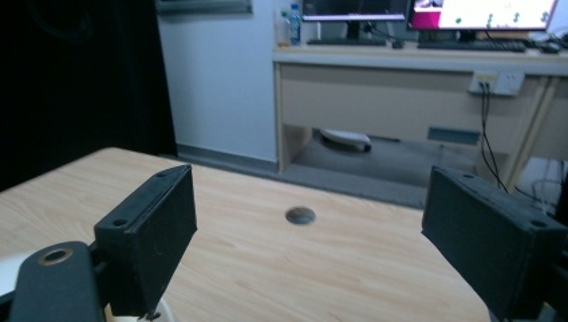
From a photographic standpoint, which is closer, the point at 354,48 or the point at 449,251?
the point at 449,251

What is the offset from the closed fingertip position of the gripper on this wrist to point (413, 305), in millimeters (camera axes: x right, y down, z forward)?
(136, 154, 210)

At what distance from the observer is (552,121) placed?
1.160m

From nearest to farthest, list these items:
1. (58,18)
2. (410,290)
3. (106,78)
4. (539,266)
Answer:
(539,266), (410,290), (58,18), (106,78)

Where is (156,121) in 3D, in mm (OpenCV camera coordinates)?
(-753, -232, 1718)

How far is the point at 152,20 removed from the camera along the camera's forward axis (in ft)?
4.801

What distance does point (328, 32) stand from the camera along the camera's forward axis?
6.522 feet

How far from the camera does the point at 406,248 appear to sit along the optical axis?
401 mm

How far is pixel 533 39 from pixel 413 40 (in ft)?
1.724

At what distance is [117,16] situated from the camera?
4.600 feet

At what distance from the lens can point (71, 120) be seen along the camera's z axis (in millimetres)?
1537

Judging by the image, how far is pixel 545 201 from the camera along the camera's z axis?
136.8cm

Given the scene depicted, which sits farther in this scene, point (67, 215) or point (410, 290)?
point (67, 215)

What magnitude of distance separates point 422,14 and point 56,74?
6.116 ft

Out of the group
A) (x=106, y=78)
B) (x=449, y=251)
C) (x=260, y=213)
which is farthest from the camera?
(x=106, y=78)

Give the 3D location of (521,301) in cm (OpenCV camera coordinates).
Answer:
(5.1, 3.0, 6.2)

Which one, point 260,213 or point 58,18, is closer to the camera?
point 260,213

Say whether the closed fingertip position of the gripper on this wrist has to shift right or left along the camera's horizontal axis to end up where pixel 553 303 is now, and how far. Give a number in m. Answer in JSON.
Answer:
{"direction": "right", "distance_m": 0.047}

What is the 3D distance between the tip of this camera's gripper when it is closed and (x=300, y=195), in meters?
0.420

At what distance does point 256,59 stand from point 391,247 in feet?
4.488

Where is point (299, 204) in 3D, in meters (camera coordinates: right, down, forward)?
(0.027, 0.075, 0.502)

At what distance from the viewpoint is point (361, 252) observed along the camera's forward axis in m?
0.396

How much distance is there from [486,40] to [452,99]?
50.9 centimetres

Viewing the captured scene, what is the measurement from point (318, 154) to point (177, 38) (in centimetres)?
114.6

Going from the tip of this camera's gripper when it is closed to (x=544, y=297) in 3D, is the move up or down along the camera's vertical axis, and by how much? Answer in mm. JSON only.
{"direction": "down", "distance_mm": 23}

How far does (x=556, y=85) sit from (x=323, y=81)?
36.46 inches

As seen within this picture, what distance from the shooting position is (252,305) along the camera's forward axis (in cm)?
32.8
